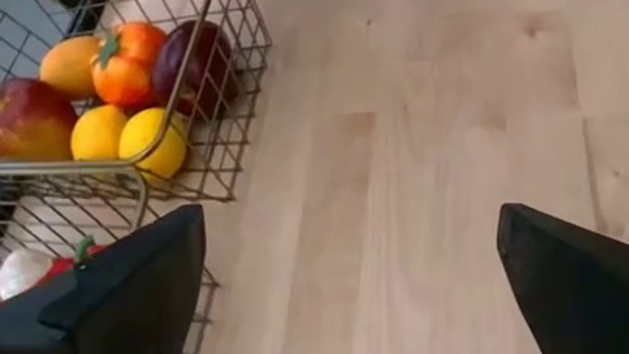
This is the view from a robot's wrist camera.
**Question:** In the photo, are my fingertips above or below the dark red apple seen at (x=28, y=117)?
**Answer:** below

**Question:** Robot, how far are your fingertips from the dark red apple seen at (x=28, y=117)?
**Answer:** approx. 401 millimetres

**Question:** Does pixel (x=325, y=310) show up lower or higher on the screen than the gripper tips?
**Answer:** lower

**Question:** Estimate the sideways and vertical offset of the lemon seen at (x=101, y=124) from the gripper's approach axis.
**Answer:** left 184 millimetres and down 71 millimetres

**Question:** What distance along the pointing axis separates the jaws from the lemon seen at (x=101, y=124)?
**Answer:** approx. 307 millimetres

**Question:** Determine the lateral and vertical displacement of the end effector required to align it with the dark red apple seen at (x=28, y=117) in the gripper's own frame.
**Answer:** left 247 millimetres and down 65 millimetres

